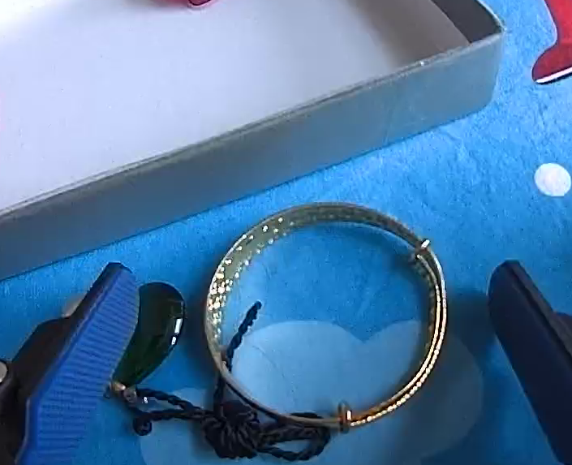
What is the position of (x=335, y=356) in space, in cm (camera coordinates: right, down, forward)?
(1.2, 3.2, 12.4)

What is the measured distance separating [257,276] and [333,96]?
0.053 meters

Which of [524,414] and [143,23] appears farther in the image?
[143,23]

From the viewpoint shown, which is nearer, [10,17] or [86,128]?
[86,128]

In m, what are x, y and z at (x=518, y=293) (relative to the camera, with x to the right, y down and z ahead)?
(0.049, 0.015, 0.099)

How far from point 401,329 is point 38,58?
0.190 m

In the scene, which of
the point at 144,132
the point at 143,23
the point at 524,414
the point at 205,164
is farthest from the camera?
the point at 143,23

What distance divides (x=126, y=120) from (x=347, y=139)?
0.272 feet

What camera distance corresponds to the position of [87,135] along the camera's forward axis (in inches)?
6.76

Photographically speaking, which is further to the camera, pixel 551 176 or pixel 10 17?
pixel 10 17

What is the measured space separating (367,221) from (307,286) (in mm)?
24

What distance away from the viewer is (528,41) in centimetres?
17.3

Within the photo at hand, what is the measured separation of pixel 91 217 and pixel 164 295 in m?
0.030

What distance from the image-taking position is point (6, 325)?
0.455 feet

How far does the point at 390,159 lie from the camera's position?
0.500 ft

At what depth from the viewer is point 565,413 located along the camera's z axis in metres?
0.073

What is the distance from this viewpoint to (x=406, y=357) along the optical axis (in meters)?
0.121

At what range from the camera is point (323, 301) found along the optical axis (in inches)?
5.21

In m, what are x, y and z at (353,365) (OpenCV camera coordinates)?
(0.016, 0.034, 0.123)

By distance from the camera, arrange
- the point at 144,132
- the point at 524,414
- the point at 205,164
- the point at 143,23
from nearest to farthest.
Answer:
the point at 524,414, the point at 205,164, the point at 144,132, the point at 143,23

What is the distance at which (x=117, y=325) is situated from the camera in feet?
0.351

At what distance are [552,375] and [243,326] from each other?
3.02 inches

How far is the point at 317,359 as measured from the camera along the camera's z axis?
0.125 m
